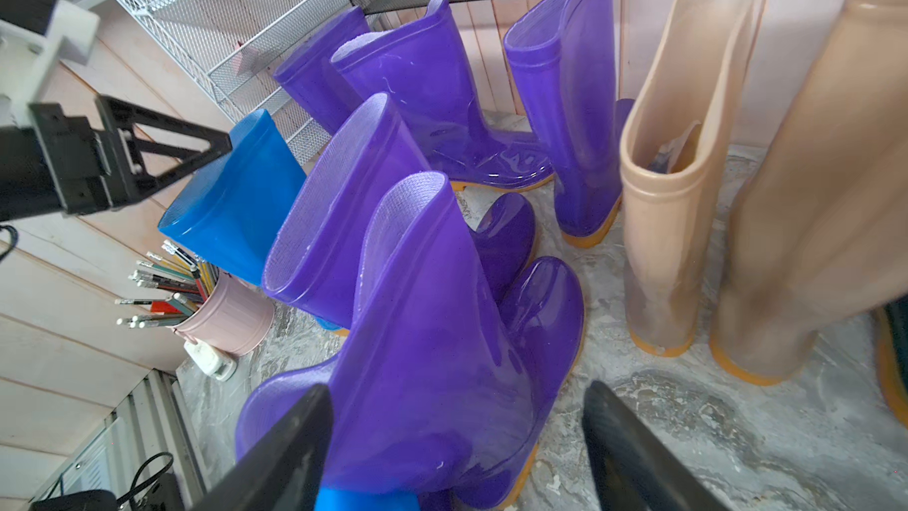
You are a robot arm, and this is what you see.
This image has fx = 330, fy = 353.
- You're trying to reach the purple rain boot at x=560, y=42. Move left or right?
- right
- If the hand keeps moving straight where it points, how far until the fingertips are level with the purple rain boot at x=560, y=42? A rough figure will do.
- approximately 21 cm
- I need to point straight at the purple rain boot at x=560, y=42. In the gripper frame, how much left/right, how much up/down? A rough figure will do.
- 7 cm right, 8 cm up
